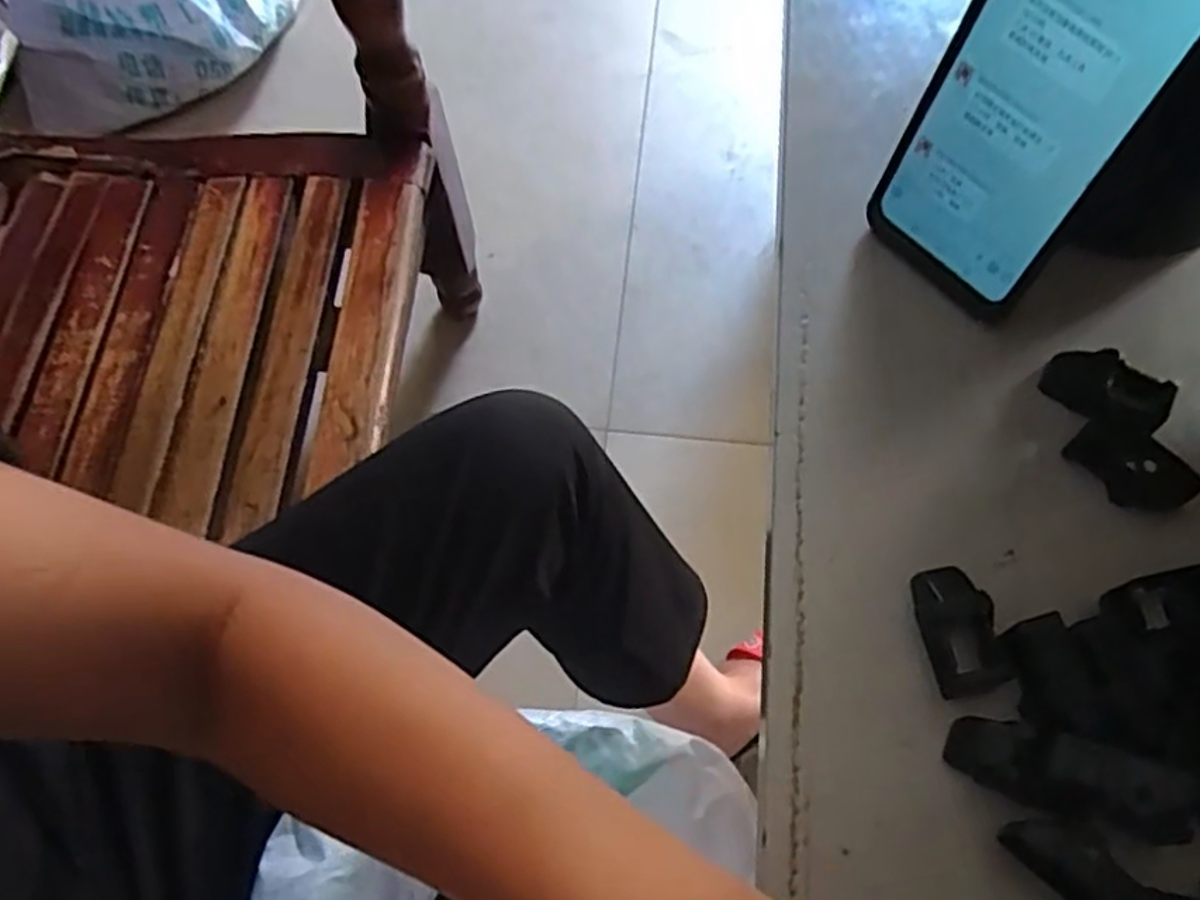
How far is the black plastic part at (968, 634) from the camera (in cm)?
31.3
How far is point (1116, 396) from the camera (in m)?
0.339
